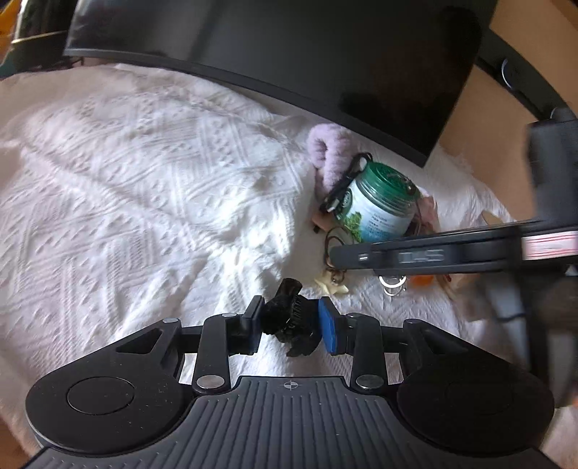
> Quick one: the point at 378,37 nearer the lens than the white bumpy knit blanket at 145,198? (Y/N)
N.
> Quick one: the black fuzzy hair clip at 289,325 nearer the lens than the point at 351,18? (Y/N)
Y.
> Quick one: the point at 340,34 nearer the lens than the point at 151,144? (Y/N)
N.
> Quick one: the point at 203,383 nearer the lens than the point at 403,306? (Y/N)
Y.
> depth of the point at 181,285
The point at 181,285 sits 0.175 m from the camera.
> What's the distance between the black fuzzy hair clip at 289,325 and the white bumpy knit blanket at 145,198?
A string stretched from the black fuzzy hair clip at 289,325 to the white bumpy knit blanket at 145,198 would measure 0.170 m.
